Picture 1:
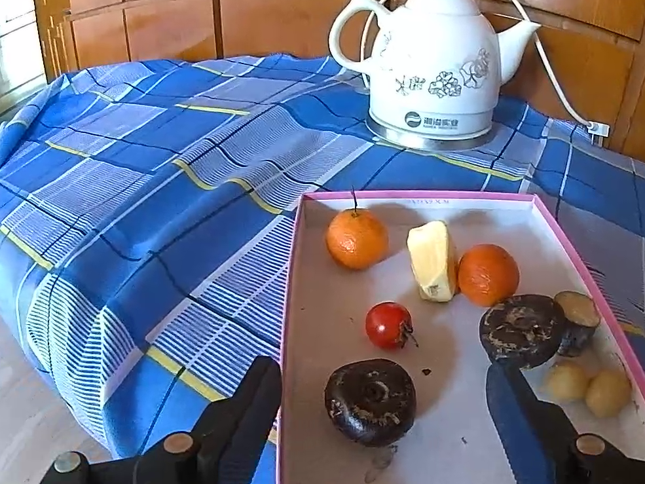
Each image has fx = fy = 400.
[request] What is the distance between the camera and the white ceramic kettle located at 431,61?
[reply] 0.367 metres.
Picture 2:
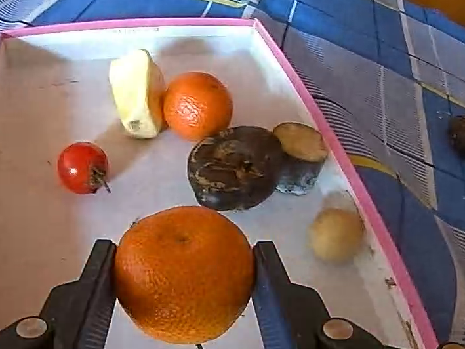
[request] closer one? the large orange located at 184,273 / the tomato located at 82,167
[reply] The large orange.
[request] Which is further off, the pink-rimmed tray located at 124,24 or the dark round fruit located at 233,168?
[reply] The pink-rimmed tray.
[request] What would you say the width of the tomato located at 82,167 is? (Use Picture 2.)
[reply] 0.026 metres.
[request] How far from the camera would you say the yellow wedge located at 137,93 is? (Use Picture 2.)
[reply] 0.214 metres.
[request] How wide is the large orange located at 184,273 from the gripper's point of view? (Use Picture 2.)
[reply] 0.039 metres.
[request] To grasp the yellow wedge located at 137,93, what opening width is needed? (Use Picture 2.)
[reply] 0.030 metres.
